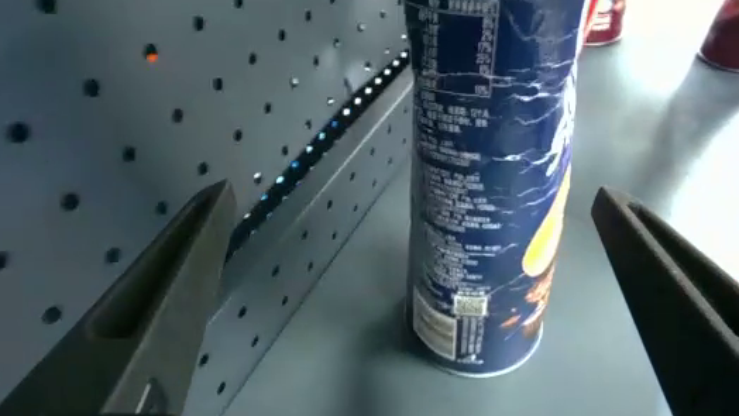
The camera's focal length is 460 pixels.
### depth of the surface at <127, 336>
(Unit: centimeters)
Approximately 8.5 centimetres.

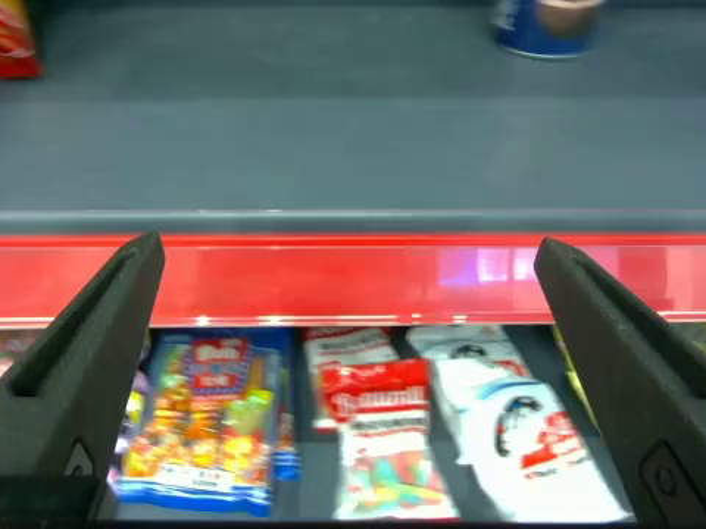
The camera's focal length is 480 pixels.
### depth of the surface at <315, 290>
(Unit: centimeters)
Approximately 19.5 centimetres.

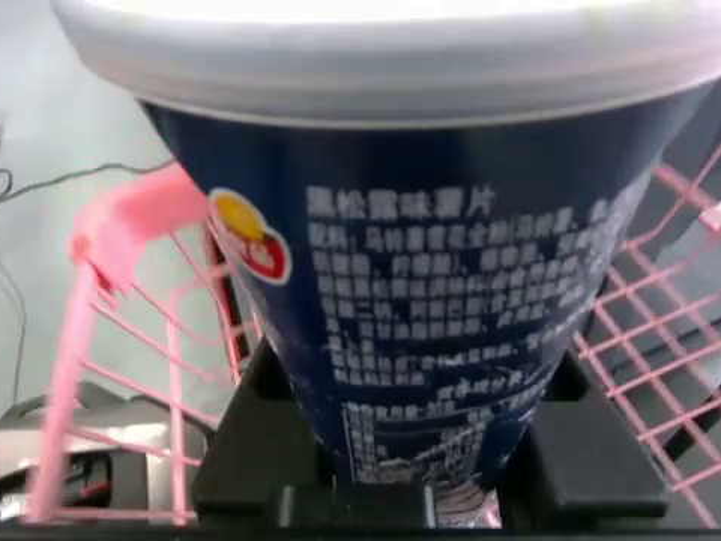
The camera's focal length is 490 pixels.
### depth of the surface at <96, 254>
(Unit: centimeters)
Approximately 22.0 centimetres.

